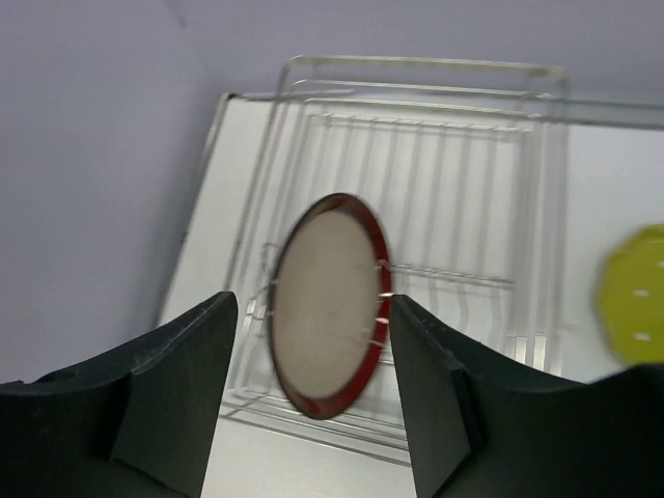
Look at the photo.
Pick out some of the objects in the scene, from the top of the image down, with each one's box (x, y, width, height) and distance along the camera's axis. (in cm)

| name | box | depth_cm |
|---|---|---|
| metal dish rack | [222, 56, 347, 409] | 51.2 |
| red and white plate | [267, 194, 124, 225] | 38.0 |
| yellow plate | [598, 224, 66, 139] | 42.8 |

